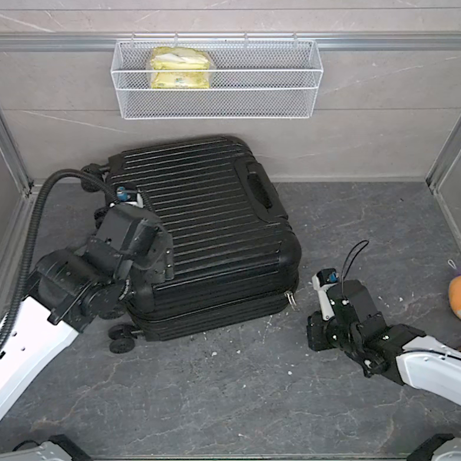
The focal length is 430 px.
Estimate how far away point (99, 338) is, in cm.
92.5
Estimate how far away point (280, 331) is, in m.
0.95
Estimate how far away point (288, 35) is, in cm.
92.7
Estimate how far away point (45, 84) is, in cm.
103.7
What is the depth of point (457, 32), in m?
0.93
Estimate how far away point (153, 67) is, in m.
0.89
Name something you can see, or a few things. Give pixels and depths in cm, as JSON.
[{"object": "yellow packet in basket", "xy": [171, 68], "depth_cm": 89.0}, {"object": "white wire mesh basket", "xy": [246, 78], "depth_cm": 91.4}]
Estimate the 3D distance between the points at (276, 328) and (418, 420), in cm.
31.9
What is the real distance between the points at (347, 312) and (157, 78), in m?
0.58
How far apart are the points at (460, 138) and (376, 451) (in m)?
0.80
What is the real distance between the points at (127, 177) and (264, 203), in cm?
30.1
